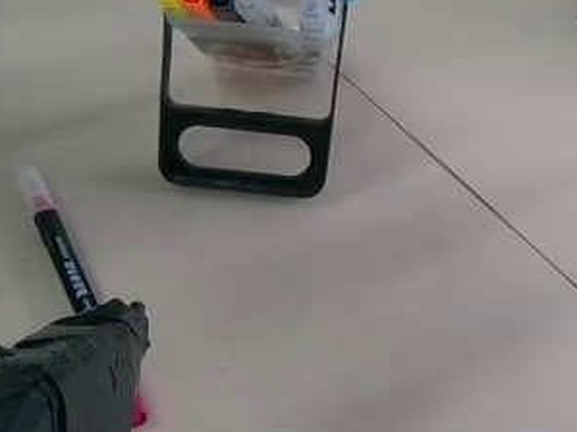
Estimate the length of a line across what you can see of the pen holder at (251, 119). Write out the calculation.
Real size ≈ 7.4 cm
Edges: (249, 192), (254, 24)
Size in the image = √((254 - 249)² + (192 - 24)²) = 168 px
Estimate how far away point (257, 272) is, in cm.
31.5
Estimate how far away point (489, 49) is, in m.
0.461
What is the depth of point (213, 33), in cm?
30.0
